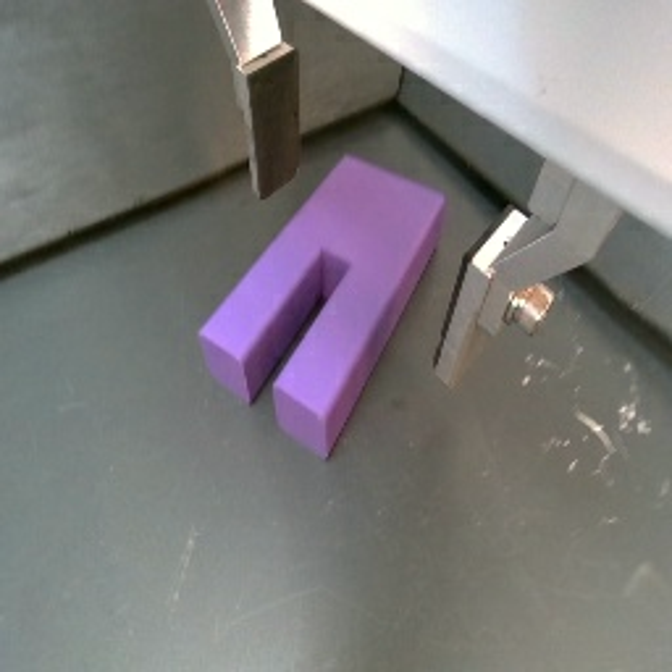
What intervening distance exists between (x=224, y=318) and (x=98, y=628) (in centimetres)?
7.8

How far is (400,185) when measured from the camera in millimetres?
184

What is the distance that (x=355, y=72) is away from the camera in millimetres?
238

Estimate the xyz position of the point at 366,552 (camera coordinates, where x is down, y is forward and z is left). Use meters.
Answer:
(0.049, 0.124, -0.011)

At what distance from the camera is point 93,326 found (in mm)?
172

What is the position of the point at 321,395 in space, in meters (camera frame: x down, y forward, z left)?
(0.013, 0.128, 0.002)

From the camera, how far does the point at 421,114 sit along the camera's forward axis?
0.238 m

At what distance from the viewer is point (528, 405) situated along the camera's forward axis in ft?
0.489

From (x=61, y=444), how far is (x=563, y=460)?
174mm

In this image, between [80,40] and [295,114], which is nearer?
[295,114]

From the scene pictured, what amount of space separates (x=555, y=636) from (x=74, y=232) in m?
0.223

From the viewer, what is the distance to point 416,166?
0.746 feet

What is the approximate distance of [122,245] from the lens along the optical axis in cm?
19.8

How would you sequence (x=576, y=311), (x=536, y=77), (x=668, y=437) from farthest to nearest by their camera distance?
(x=576, y=311), (x=668, y=437), (x=536, y=77)

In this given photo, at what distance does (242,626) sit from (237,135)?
6.90 inches

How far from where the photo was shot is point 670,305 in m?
0.152

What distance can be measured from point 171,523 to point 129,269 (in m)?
0.100

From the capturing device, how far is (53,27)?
0.600 ft

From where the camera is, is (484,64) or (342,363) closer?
(484,64)

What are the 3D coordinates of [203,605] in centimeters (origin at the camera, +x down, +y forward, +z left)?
(5.7, 11.7, 3.6)

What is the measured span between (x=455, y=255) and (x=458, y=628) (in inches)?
4.74

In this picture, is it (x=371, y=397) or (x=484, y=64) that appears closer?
(x=484, y=64)

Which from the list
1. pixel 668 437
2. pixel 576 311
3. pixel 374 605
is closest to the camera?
pixel 374 605
